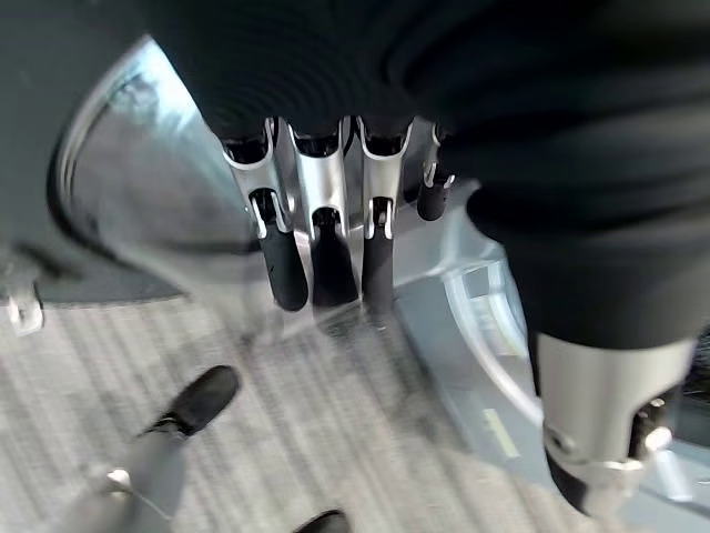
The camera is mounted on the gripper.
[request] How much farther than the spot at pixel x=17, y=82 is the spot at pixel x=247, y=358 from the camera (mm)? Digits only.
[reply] 391
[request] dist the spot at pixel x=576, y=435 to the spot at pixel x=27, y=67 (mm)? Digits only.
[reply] 324
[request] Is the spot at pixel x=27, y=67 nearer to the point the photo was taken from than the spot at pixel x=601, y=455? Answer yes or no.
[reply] no
